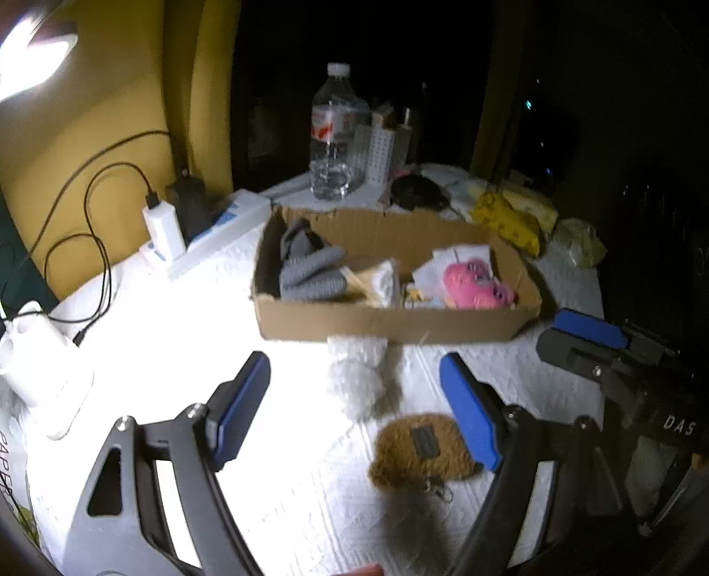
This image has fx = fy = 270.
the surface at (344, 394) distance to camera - 7.0 inches
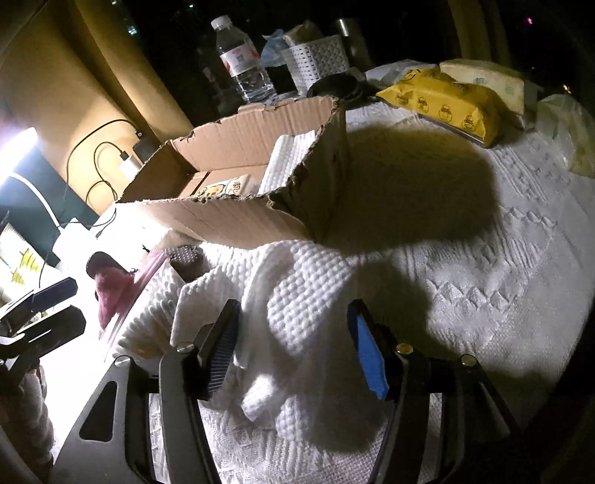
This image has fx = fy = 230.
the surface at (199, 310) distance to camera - 4.5 inches
